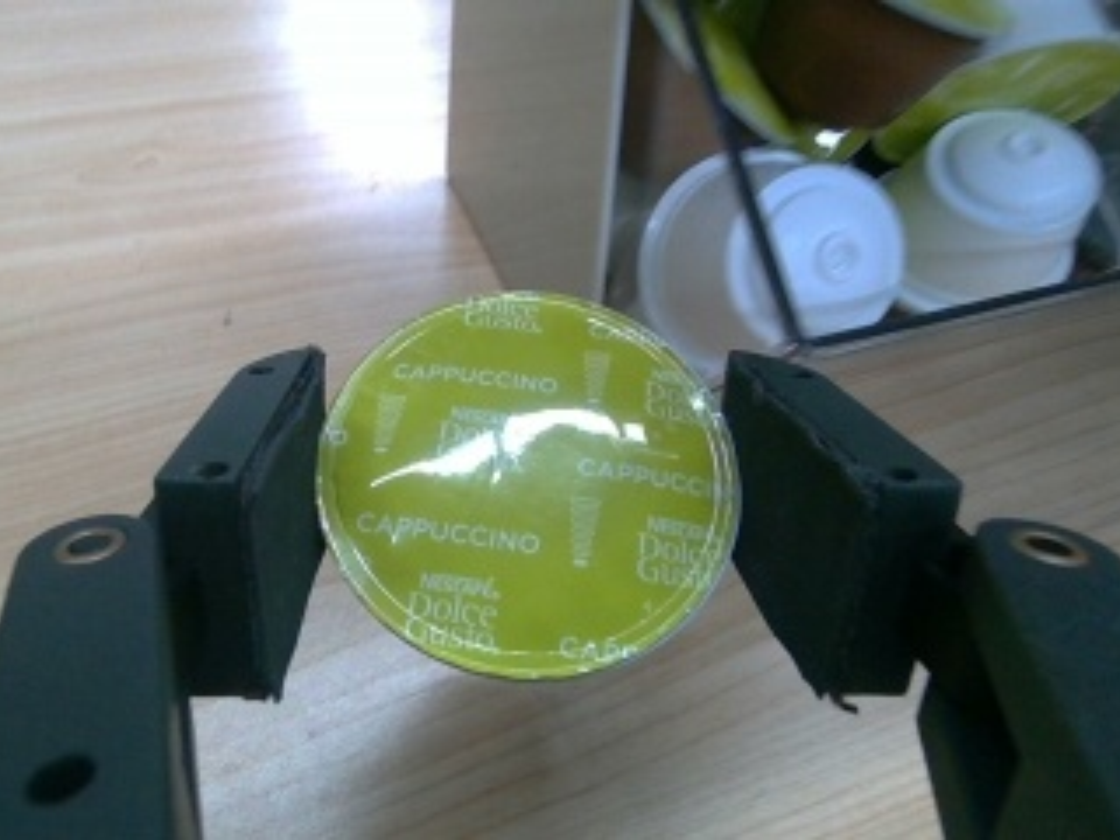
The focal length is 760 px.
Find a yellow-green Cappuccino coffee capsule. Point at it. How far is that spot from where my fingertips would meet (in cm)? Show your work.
Where the fingertips would meet: at (543, 433), depth ≈ 11.2 cm
Yellow-green Cappuccino coffee capsule: at (530, 477), depth ≈ 8.8 cm
Forward = object depth - fingertip depth = 8.8 - 11.2 = -2.4 cm
Right of the fingertips ≈ -0.4 cm
Down from the fingertips ≈ 0.5 cm
Distance = √(forward² + right² + down²) = √((-2.4)² + (-0.4)² + 0.5²) = 2.5 cm
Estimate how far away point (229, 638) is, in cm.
7.6
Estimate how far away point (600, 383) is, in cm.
9.3
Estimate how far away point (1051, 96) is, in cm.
17.9
